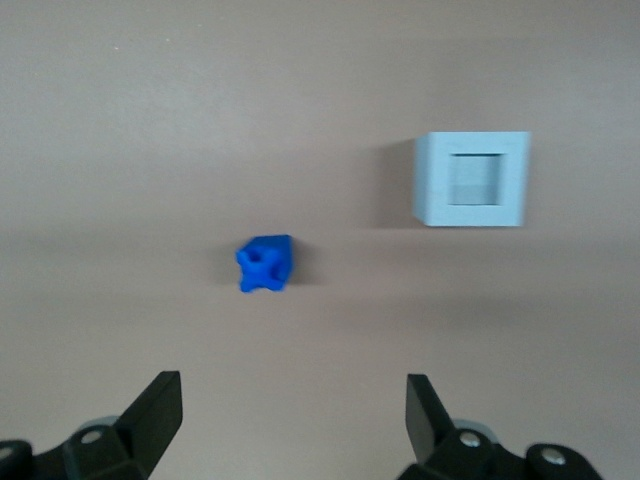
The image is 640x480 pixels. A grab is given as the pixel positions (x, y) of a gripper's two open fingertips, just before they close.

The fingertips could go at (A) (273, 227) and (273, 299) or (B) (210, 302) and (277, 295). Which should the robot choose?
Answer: A

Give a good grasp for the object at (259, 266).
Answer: [[233, 266], [295, 263]]

